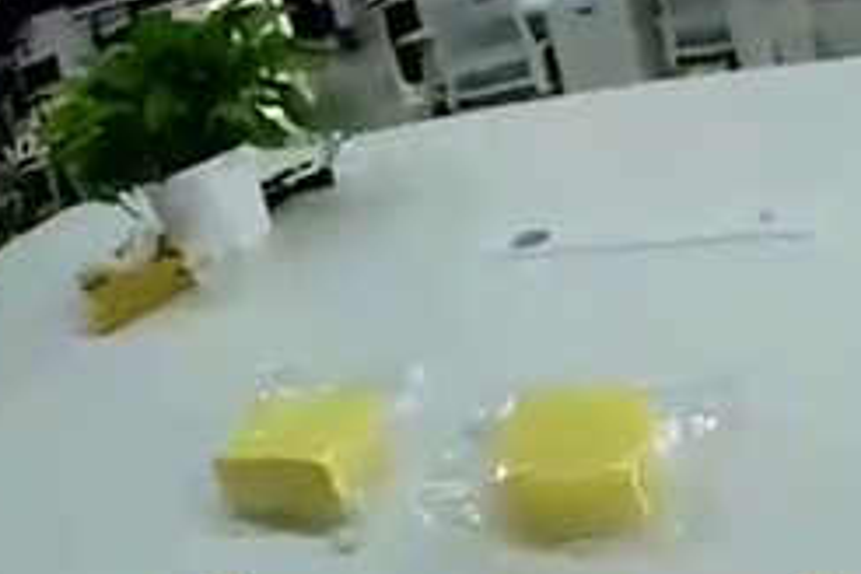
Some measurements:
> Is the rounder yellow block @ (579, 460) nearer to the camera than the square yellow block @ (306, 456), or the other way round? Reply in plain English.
Looks like the rounder yellow block.
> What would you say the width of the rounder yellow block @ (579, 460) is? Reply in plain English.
Around 7.6 centimeters, I'd say.
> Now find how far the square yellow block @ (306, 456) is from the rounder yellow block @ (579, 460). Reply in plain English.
Roughly 15.0 centimeters in a straight line.
